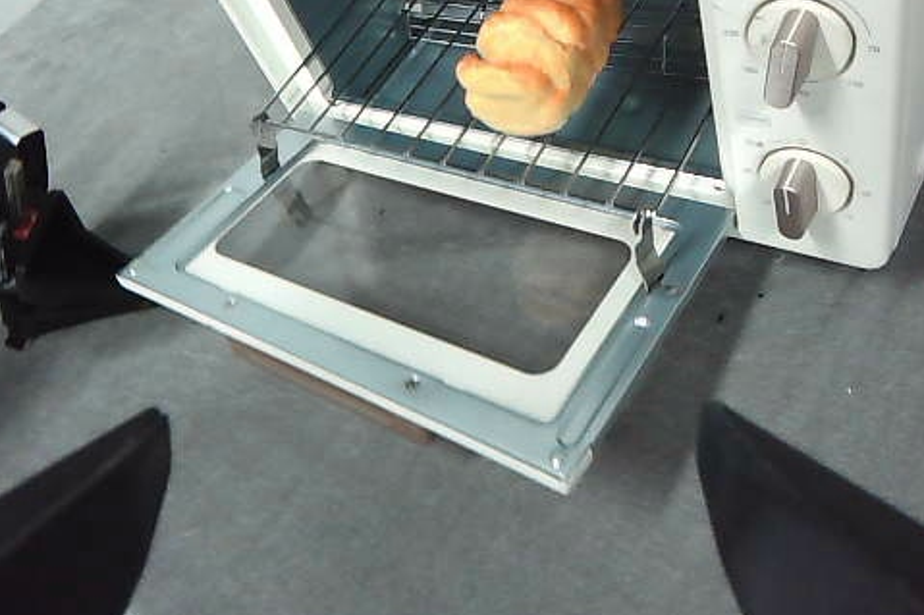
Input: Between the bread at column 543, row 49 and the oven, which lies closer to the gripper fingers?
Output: The answer is the bread.
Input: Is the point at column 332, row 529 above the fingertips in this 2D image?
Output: No.
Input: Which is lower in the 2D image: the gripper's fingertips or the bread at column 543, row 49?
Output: In the 2D image, the gripper's fingertips appear lower than the bread at column 543, row 49.
